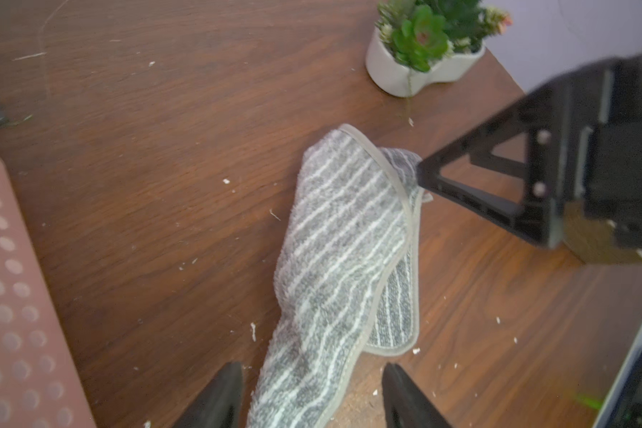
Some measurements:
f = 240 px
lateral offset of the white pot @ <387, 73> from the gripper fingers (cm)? right: 9.2 centimeters
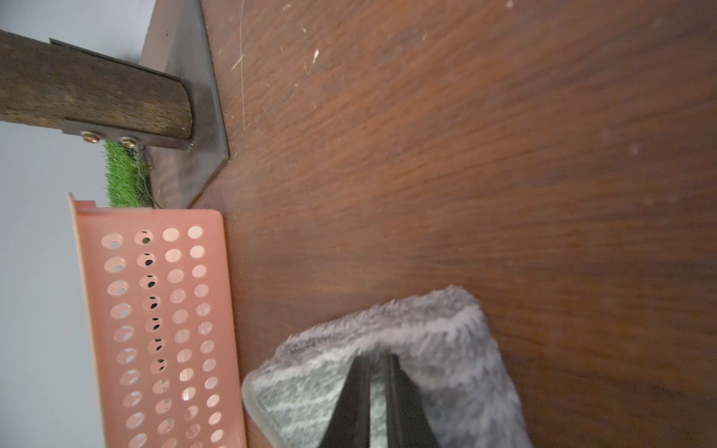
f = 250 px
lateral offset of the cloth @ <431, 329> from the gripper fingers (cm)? right: 2.2 centimeters
